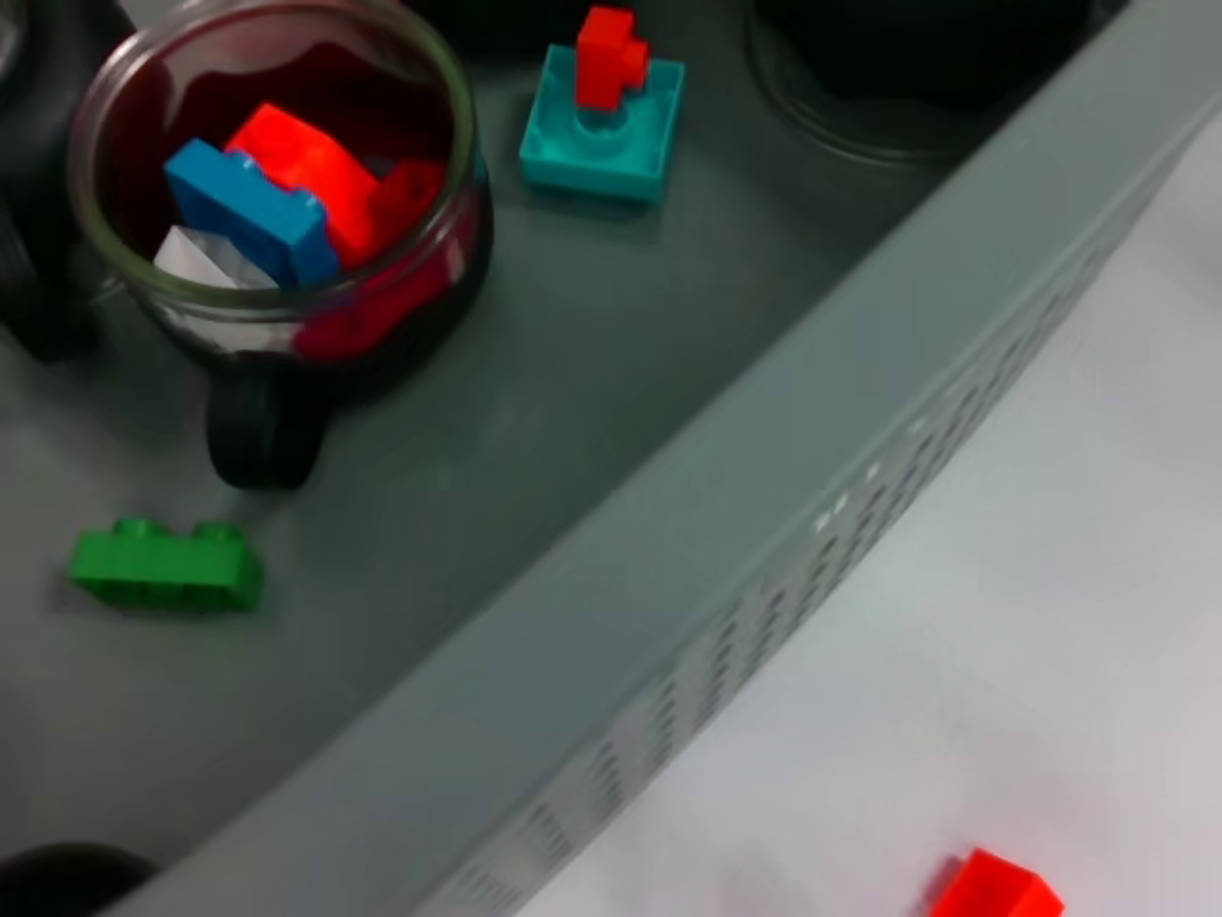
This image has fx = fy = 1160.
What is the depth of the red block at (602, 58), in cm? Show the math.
Actual size ~ 1.5 cm
Edge pixels: (576, 57), (645, 60)
Size in the image = sqrt((645 - 576)**2 + (60 - 57)**2) = 69 px
Distance = focal length * actual size / size in the image = 1160 * 1.5 / 69 = 25.2 cm
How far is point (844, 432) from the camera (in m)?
0.076
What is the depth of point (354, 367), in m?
0.228
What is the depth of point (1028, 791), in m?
0.217
